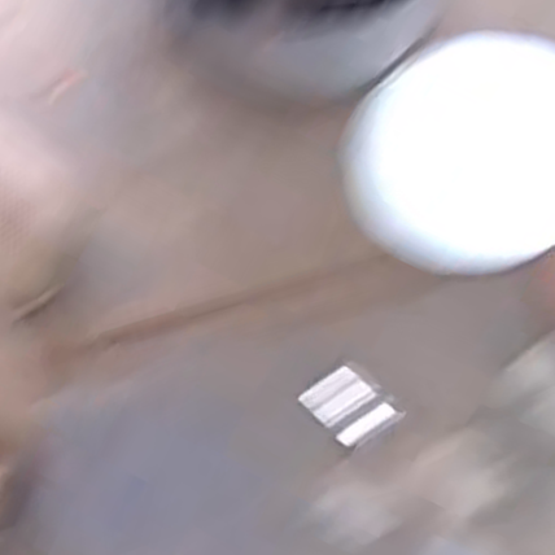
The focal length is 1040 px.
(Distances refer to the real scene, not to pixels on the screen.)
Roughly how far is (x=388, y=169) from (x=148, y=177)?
13.2cm

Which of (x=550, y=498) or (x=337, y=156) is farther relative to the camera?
(x=337, y=156)

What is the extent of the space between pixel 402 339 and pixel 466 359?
0.107ft

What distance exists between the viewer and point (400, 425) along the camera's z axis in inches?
20.92

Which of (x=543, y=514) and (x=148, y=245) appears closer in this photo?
(x=543, y=514)

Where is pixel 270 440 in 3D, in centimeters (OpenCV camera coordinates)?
(-0.4, 8.2, 53.1)

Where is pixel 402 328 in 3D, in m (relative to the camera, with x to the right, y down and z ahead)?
(0.064, 0.026, 0.550)

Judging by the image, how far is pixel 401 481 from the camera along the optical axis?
1.725 ft

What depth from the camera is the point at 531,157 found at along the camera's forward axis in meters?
0.577

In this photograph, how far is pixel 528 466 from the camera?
20.27 inches

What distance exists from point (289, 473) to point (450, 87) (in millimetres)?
230

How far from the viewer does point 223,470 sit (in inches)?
20.63

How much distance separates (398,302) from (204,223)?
112 millimetres

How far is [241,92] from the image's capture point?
1.942 ft

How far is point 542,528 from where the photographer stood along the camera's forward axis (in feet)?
1.653

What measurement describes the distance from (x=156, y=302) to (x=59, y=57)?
0.168 m

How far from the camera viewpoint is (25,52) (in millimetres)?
607

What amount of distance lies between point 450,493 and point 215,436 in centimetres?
11.6

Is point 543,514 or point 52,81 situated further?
point 52,81

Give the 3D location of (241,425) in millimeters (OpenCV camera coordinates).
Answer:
(-18, 75, 532)

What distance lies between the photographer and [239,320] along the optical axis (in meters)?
0.551
